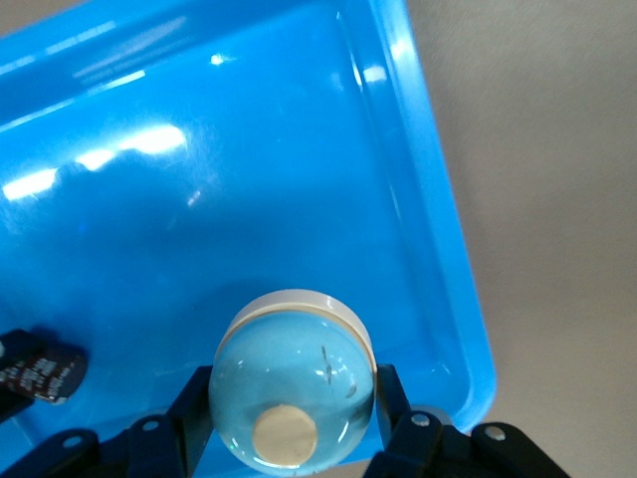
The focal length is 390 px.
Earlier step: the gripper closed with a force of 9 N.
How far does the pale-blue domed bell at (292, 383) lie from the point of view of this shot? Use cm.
11.6 cm
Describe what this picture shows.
A black gripper is around a shiny domed object with a pale rim and a round beige spot, over a glossy tray on a plain surface, with a dark item with small printed text at the left.
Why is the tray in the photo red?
The tray isn't red; it's bright blue.
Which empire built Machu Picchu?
Machu Picchu was built by the Inca Empire.
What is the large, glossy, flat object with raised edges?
A plastic tray
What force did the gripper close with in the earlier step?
9 N
